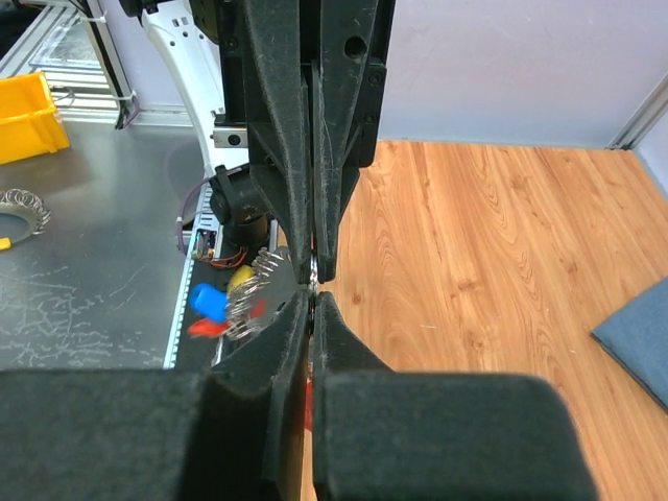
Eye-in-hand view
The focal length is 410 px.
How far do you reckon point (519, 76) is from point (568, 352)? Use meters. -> About 0.50 m apart.
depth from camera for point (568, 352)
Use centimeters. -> Roughly 55 cm.
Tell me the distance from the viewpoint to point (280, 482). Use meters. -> Roughly 0.07 m.
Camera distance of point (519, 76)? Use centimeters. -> The depth is 75 cm.
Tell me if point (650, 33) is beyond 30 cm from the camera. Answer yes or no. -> Yes.
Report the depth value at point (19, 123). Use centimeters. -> The camera is 62 cm from point (19, 123).
